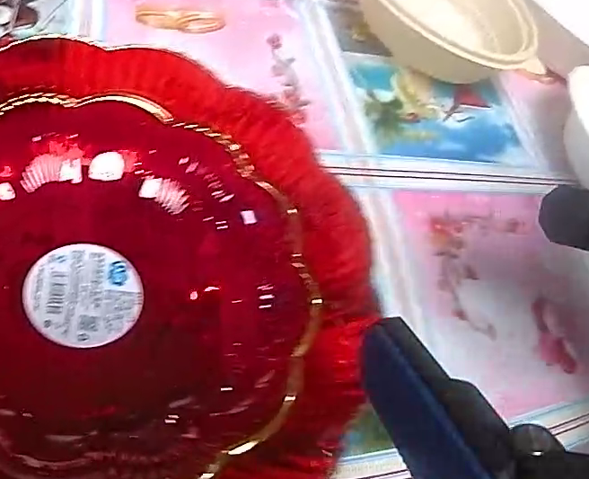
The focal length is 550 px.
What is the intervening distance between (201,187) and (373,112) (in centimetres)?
13.5

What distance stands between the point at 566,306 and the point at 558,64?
0.734ft

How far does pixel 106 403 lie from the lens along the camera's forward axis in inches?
6.72

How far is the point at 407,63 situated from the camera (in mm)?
345

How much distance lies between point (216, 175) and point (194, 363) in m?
0.072

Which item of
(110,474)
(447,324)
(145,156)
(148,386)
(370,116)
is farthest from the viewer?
(370,116)

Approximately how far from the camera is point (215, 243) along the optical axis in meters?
0.208

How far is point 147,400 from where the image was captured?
176 millimetres

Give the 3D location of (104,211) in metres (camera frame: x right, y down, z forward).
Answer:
(-0.071, -0.010, 0.200)

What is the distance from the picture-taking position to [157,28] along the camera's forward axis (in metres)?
0.283

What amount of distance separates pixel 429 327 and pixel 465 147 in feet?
0.411

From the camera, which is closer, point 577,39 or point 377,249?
point 377,249

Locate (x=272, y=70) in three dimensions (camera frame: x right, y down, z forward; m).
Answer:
(-0.010, -0.092, 0.296)

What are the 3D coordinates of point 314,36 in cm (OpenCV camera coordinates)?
(1.6, -12.3, 32.5)

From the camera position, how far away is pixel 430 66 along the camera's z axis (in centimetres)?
33.4

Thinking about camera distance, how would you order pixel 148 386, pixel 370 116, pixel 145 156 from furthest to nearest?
pixel 370 116 > pixel 145 156 > pixel 148 386

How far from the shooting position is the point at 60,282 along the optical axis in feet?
0.609

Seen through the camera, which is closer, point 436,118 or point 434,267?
point 434,267

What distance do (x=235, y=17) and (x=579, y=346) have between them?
276mm

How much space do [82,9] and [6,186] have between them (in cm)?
14.3

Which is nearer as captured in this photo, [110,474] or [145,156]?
[110,474]

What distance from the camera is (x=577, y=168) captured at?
12.92 inches

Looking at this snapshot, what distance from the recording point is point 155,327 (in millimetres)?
193
